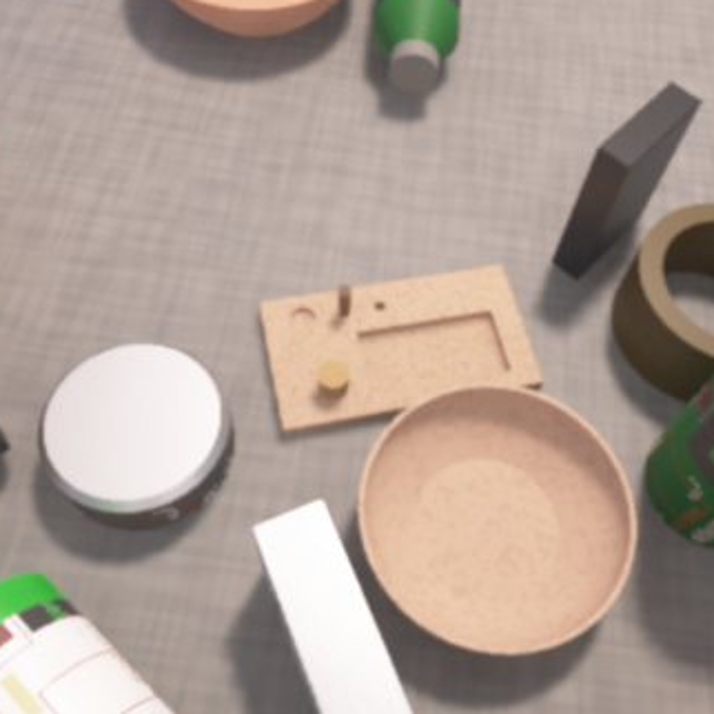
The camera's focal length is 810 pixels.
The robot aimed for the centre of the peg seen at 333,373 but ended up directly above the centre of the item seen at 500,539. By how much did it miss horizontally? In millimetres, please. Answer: roughly 103 millimeters
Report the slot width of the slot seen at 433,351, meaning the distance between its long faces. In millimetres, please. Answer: roughly 38 millimeters
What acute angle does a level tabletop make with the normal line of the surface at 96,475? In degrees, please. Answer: roughly 90°
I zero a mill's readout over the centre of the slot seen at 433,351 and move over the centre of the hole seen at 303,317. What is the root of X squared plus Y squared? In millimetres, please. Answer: roughly 71 millimeters
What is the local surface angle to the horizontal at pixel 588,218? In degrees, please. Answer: roughly 90°
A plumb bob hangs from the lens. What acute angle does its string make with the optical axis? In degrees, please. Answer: roughly 29°
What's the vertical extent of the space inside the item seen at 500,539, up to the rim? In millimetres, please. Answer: roughly 31 millimeters
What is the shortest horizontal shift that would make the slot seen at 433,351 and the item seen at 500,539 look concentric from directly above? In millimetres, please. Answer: roughly 96 millimeters
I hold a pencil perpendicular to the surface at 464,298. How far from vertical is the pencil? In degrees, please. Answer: roughly 0°
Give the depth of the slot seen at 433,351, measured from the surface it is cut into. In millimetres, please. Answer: roughly 6 millimeters
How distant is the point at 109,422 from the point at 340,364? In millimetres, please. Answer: roughly 110 millimeters
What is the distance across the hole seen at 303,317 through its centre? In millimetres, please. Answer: roughly 13 millimeters
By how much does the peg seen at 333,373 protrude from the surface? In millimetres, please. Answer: roughly 15 millimeters
